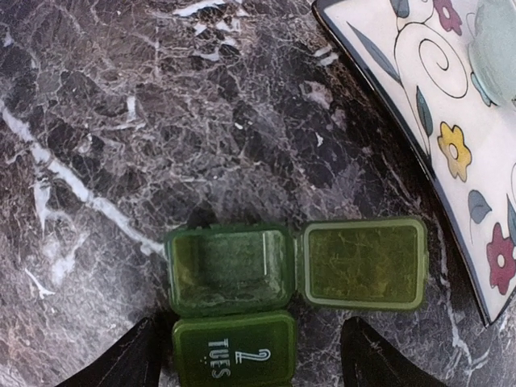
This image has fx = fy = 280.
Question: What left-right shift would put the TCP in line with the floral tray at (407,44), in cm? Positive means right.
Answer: 8.7

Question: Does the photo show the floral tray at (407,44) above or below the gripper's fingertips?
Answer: above

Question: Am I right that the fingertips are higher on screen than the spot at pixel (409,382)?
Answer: yes

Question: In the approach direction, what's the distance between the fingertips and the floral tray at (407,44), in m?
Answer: 0.084

